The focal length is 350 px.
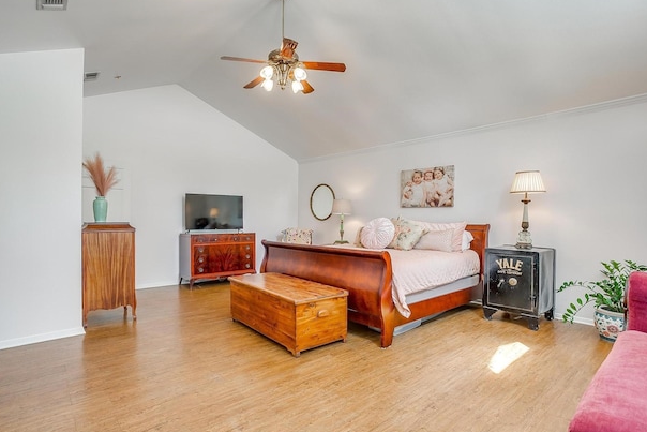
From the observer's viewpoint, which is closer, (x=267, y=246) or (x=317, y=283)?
(x=317, y=283)

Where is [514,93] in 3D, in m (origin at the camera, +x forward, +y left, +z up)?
(3.83, -2.09, 1.33)

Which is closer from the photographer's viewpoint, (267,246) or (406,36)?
(406,36)

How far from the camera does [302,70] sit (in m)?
3.06

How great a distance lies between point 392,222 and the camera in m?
4.96

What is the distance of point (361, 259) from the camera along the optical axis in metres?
3.30

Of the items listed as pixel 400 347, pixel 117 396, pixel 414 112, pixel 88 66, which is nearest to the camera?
pixel 117 396

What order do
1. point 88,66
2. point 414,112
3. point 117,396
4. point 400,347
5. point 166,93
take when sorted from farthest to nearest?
point 166,93 → point 414,112 → point 88,66 → point 400,347 → point 117,396

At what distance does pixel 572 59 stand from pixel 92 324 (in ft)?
17.6

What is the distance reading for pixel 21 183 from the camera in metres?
3.05

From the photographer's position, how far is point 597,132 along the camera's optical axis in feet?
12.1

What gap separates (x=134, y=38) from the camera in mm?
3371

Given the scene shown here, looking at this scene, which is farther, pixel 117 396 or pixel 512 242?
pixel 512 242

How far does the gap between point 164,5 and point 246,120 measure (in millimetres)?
3452

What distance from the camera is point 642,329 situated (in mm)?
1945

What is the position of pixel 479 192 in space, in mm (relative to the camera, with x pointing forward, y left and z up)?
(4597, -2040, 309)

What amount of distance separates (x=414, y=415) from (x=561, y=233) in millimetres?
3003

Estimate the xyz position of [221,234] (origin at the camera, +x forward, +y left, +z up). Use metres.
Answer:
(5.77, 1.70, -0.30)

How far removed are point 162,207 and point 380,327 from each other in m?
4.24

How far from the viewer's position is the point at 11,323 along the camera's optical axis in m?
3.00

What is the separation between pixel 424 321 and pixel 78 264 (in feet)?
11.7

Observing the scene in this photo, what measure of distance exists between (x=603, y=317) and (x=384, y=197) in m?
3.22

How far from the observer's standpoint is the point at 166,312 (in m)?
4.11
